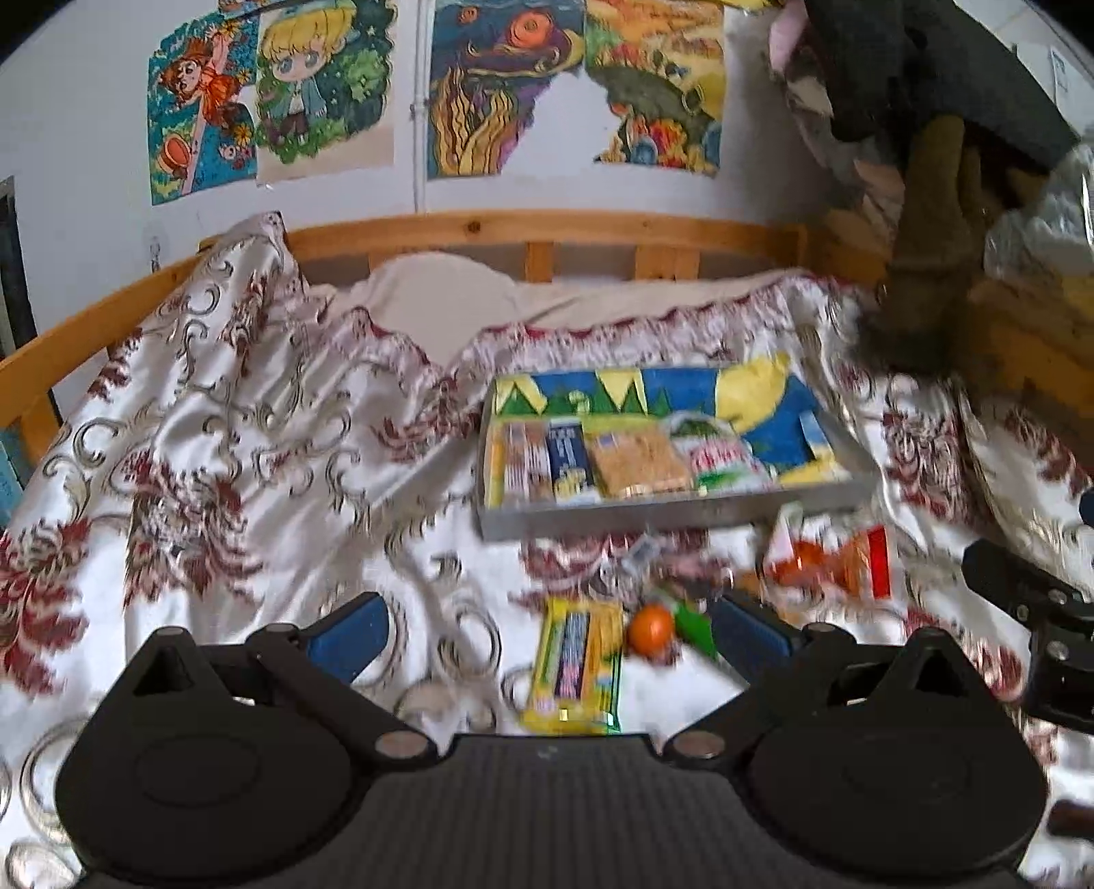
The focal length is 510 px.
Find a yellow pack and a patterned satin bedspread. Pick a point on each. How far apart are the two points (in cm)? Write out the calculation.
Yellow pack: at (575, 660), depth ≈ 30.6 cm
Patterned satin bedspread: at (206, 479), depth ≈ 36.2 cm
Offset across the image ≈ 33.1 cm
Depth offset = 36.2 − 30.6 = 5.6 cm
Distance = √(offset across the image² + depth offset²) = √(33.1² + 5.6²) = 33.6 cm
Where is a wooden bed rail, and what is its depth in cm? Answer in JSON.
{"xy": [548, 230], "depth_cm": 77.5}
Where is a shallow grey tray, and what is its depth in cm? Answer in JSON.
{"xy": [657, 512], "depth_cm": 38.8}
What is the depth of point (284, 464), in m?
0.426
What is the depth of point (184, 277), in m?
0.570
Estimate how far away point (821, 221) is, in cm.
82.5
